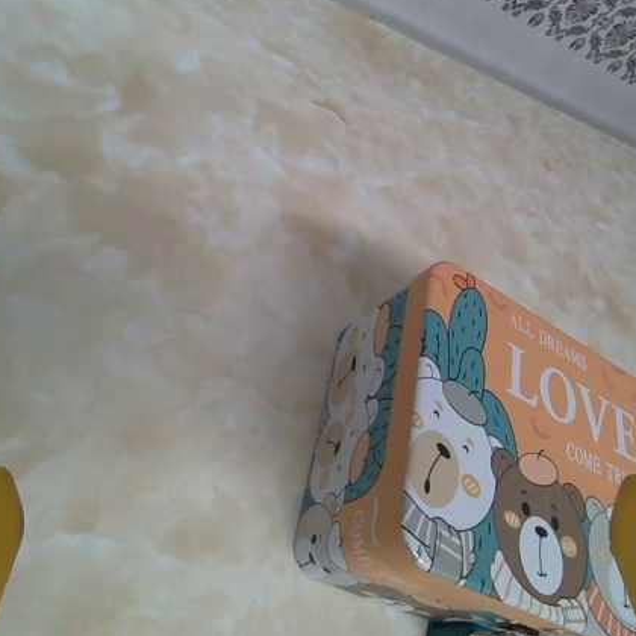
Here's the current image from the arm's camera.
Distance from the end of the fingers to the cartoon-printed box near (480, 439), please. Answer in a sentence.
The distance separating the cartoon-printed box from the fingertips is 5.8 inches.

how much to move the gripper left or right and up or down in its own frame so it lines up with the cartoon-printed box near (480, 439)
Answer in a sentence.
In the gripper's frame, pointing the fingers straight at the cartoon-printed box near (480, 439) calls for a shift of 2.5 inches to the right and 3.1 inches down.

